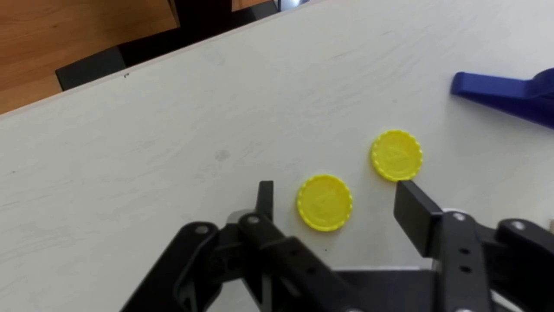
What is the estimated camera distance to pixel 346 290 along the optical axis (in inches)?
3.01

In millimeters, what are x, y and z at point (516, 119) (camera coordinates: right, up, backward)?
(159, 26, -213)

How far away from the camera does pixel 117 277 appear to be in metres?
0.16

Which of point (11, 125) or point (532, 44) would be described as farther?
point (532, 44)

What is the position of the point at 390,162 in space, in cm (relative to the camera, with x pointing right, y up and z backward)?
(6.8, -0.3, -19.3)

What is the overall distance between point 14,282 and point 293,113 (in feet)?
0.55

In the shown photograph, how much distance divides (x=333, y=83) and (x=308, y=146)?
44 mm

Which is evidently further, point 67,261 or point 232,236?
point 67,261

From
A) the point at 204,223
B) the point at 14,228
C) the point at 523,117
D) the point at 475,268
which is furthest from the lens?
the point at 523,117

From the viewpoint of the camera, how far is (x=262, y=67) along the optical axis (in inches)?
7.62

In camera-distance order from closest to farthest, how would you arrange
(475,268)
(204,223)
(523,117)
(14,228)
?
(475,268)
(204,223)
(14,228)
(523,117)

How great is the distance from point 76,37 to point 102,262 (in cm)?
88.3

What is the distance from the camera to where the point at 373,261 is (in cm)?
18.4

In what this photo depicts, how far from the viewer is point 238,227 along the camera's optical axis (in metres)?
0.12

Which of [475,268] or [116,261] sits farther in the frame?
[116,261]

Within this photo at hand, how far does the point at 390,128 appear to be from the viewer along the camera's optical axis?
0.20 m

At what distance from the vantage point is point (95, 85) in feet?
0.58

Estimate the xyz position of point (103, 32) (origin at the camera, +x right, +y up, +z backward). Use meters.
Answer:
(-0.467, 0.336, -0.846)

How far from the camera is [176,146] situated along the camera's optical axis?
17.8cm

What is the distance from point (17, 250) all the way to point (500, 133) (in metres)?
0.29

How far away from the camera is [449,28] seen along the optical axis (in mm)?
217

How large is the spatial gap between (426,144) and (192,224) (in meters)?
0.15

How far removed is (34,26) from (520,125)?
3.456ft
